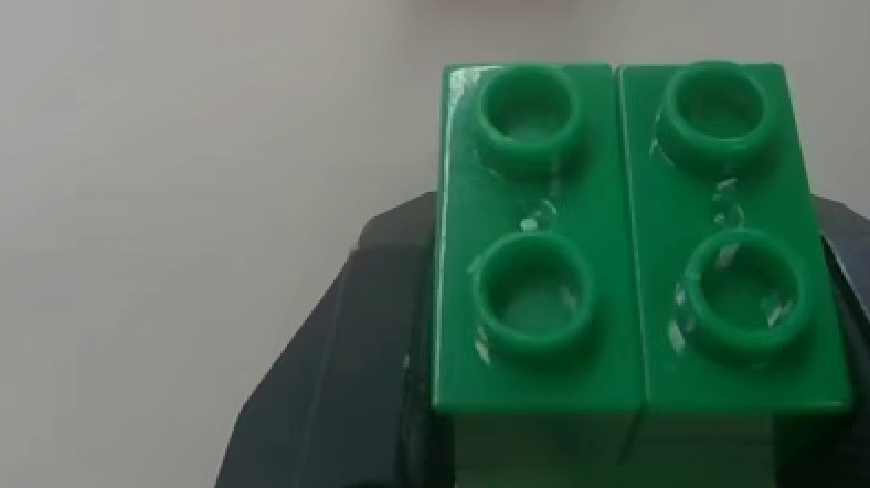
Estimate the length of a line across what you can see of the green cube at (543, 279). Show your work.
Physical size ≈ 1.6 cm
Opposite edges: (436, 279), (630, 279)
Size in the image = 630 - 436 = 194 px
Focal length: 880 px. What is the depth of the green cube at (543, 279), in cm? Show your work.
Distance = focal length × physical size / size in the image = 880 × 1.6 / 194 = 7.3 cm
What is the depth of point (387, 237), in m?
0.079
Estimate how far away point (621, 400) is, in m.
0.065
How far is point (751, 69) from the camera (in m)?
0.078
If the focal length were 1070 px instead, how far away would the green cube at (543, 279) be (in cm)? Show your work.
Distance = focal length × physical size / size in the image = 1070 × 1.6 / 194 = 8.8 cm
